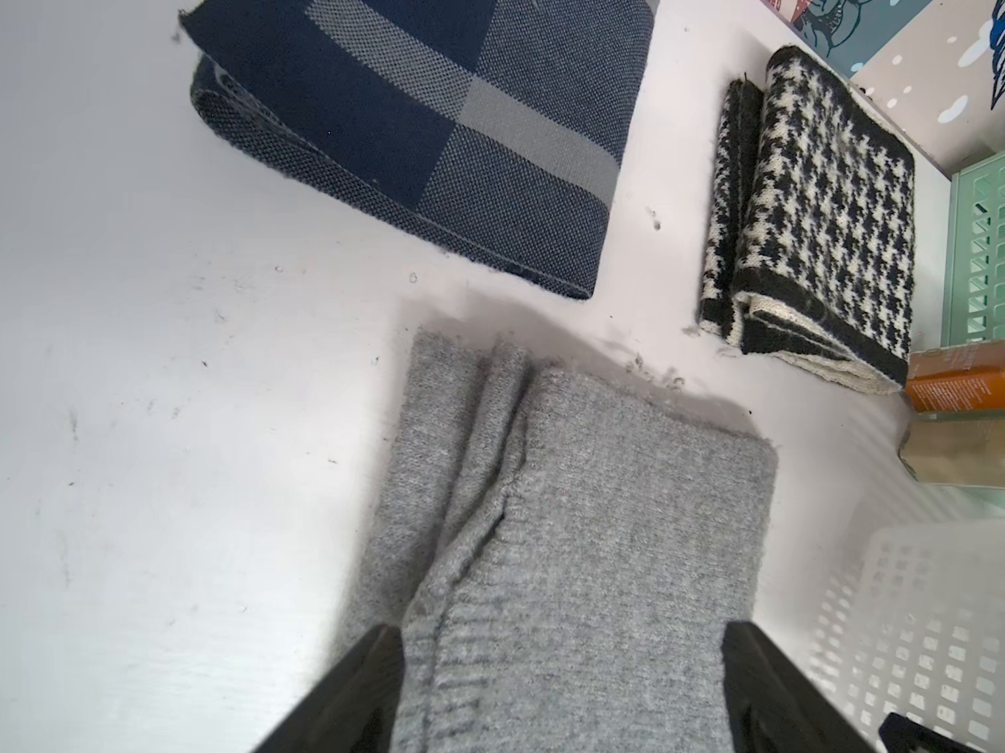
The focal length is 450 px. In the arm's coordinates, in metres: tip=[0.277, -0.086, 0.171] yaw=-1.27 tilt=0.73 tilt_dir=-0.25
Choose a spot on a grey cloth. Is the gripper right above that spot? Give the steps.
Grey cloth: pixel (566, 549)
Where the gripper would land: (457, 543)
Gap right in the picture ≈ 0.052 m
Gap up in the picture ≈ -0.007 m
Picture right, in the arm's axes = (cos(yaw), sin(yaw)) = (cos(-1.27), sin(-1.27)) = (0.296, -0.955)
Picture up, in the arm's axes = (-sin(yaw), cos(yaw)) = (0.955, 0.296)
Move = gap right × picture right + gap up × picture up = 0.052 × (0.296, -0.955) + (-0.007) × (0.955, 0.296) = (0.009, -0.052) m
Goal = tip + move = (0.277, -0.086) + (0.009, -0.052) = (0.286, -0.138) m
Distance to move = √(0.009² + (-0.052)²) = 0.053 m
Lined up (within 0.02 m)? 0.053 ≥ 0.02, so no
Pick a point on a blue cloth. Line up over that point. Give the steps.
Blue cloth: pixel (450, 114)
Where the gripper would land: (457, 543)
Gap right in the picture ≈ -0.005 m
Gap up in the picture ≈ 0.211 m
Picture right, in the arm's axes = (cos(yaw), sin(yaw)) = (cos(-1.27), sin(-1.27)) = (0.296, -0.955)
Picture up, in the arm's axes = (-sin(yaw), cos(yaw)) = (0.955, 0.296)
Move = gap right × picture right + gap up × picture up = -0.005 × (0.296, -0.955) + 0.211 × (0.955, 0.296) = (0.200, 0.067) m
Goal = tip + move = (0.277, -0.086) + (0.200, 0.067) = (0.477, -0.019) m
Distance to move = √(0.200² + 0.067²) = 0.211 m
Lined up already (within 0.02 m)? 0.211 ≥ 0.02, so no
